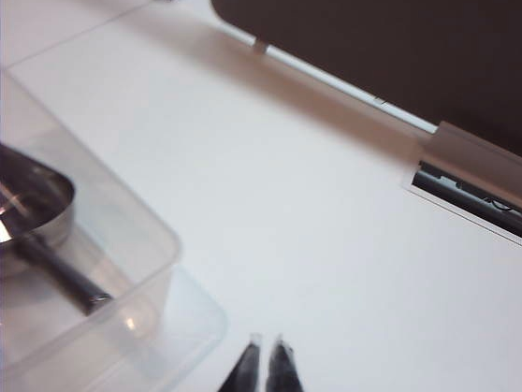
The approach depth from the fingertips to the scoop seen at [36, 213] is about 23 centimeters.
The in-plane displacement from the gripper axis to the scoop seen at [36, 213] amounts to 22 centimeters left and 12 centimeters down.
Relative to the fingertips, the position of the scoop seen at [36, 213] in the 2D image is higher.
